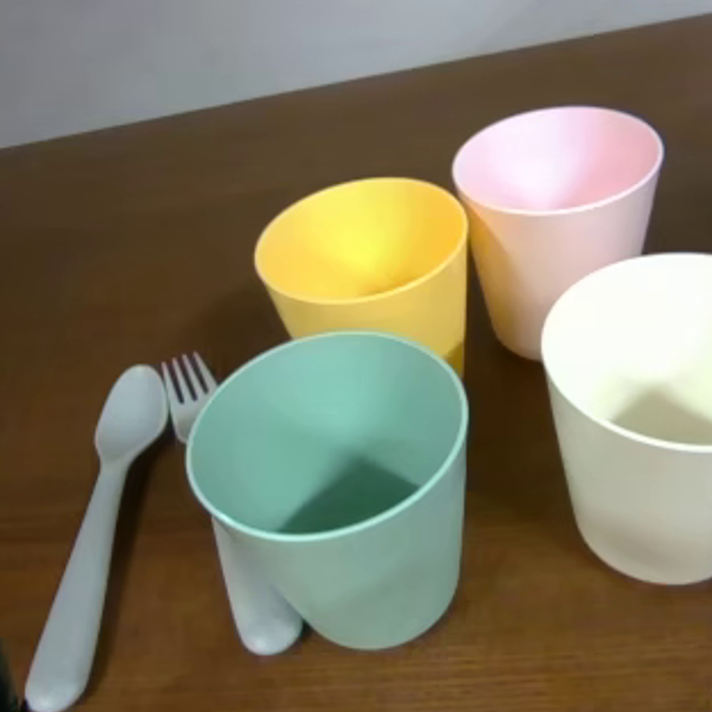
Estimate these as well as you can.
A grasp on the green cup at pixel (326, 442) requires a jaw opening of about 73 millimetres.
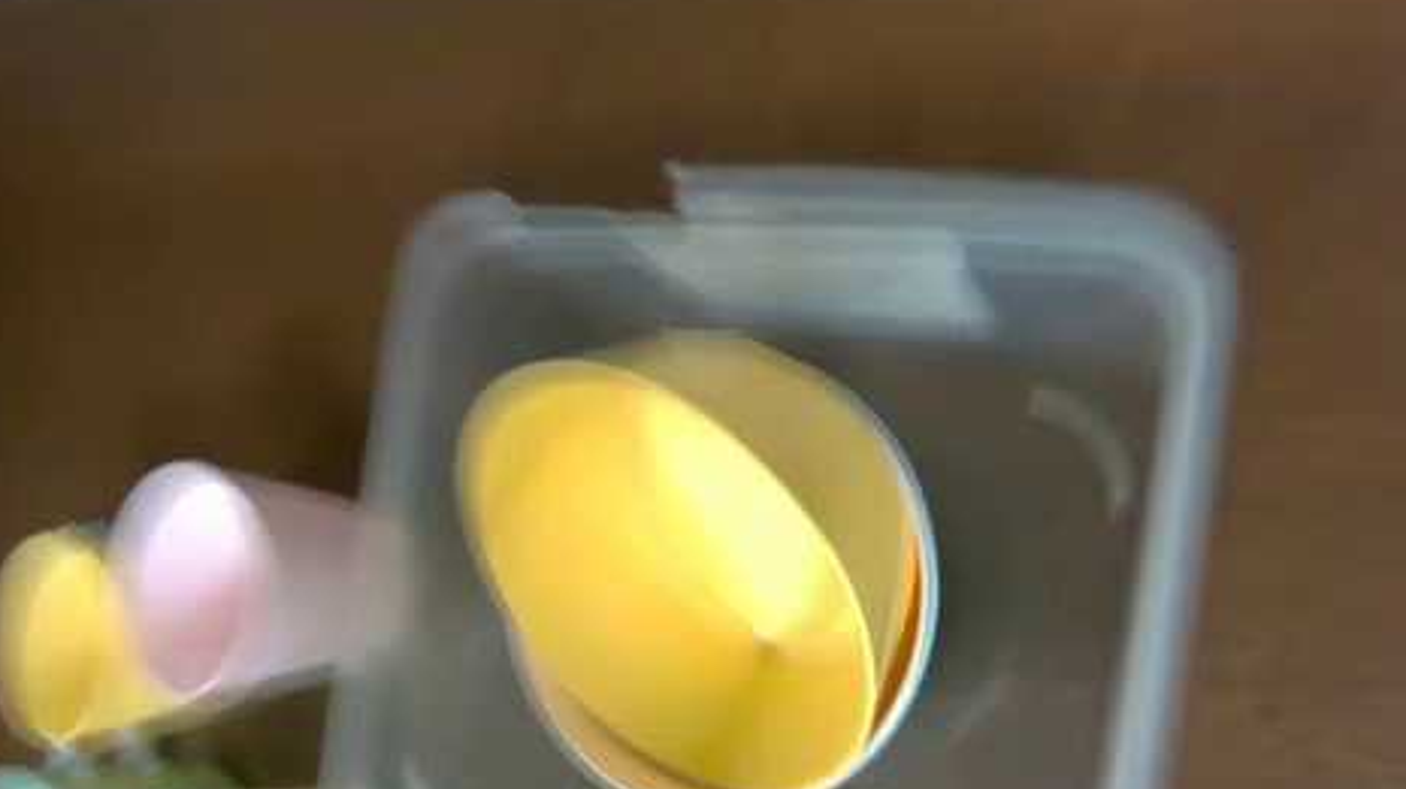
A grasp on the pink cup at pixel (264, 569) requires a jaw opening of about 68 millimetres.
